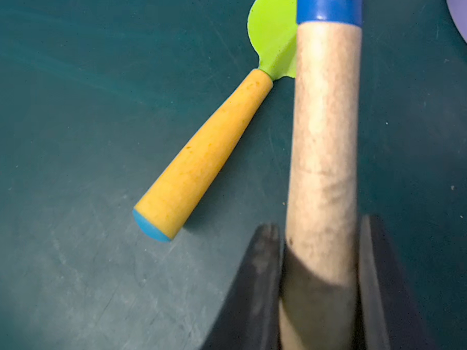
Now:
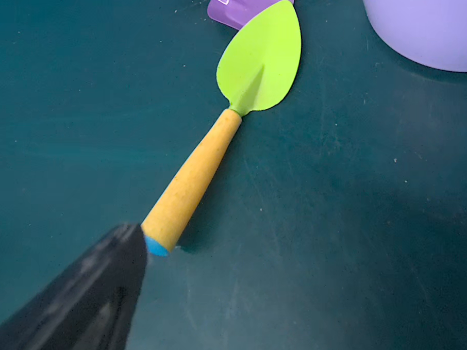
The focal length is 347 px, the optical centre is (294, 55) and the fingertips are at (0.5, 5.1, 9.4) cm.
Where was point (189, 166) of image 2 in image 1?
[206, 137]
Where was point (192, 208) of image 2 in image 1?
[203, 190]
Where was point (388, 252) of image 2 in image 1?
[430, 293]
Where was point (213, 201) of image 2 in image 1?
[226, 179]
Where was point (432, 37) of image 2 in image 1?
out of view
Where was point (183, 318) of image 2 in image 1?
[177, 309]
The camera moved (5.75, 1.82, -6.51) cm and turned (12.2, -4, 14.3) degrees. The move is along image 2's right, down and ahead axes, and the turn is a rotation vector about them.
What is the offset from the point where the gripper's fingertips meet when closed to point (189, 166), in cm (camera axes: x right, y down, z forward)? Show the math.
In image 1: (206, 137)
Lens distortion: small
With the camera's turn undone = (206, 137) rotated by (-12.2, 4, -14.3) degrees = (259, 236)
Parallax in x = 259 - 189 = 70 px
Pixels from centre = 259 - 294 = -35 px
Depth = (focal length * move right - pixels from centre * move ahead) / parallax = (347 * 5.75 - (-35) * (-6.51)) / 70 = (1995.25 - 227.85) / 70 = 1767.4 / 70 = 25.2 cm
Right of the camera ≈ -7.7 cm
Down from the camera ≈ 7.6 cm
From the fingertips = (right, down, depth) - fingertips = (-7.7, 7.6, 25.2) - (0.5, 5.1, 9.4) = (-8.2, 2.5, 15.8) cm
Between the fingers? no
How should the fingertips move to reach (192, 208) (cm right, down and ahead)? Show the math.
In image 1: (203, 190)
Lens distortion: small
With the camera's turn undone = (203, 190) rotated by (-12.2, 4, -14.3) degrees = (268, 299)
Parallax in y = 299 - 208 = 91 px
Pixels from centre = 299 - 55 = 244 px
Depth = (focal length * move down - pixels from centre * move ahead) / parallax = (347 * 1.82 - 244 * (-6.51)) / 91 = (631.54 - (-1588.44)) / 91 = 2219.98 / 91 = 24.4 cm
Right of the camera ≈ -7.2 cm
Down from the camera ≈ 10.1 cm
From the fingertips = (right, down, depth) - fingertips = (-7.2, 10.1, 24.4) - (0.5, 5.1, 9.4) = (-7.7, 5.0, 15.0) cm
Between the fingers? no
